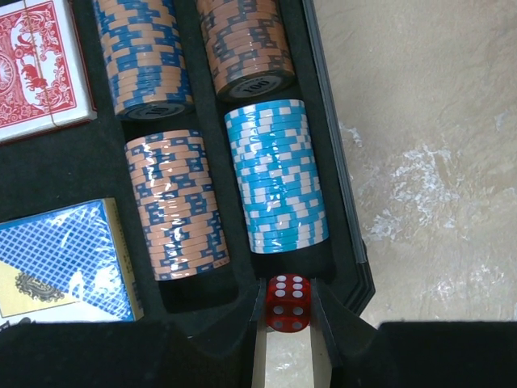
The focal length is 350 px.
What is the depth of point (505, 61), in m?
0.208
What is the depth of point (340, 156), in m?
0.169
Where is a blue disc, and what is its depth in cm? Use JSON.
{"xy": [282, 103], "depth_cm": 15.7}
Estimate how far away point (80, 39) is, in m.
0.178
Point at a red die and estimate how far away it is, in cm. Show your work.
Position in the image: (287, 303)
Edges: (287, 274), (287, 332)
Span in the image = 332 - 274 = 58 px
Real span ~ 2.2 cm
Depth = focal length * real span / span in the image = 350 * 2.2 / 58 = 13.3 cm
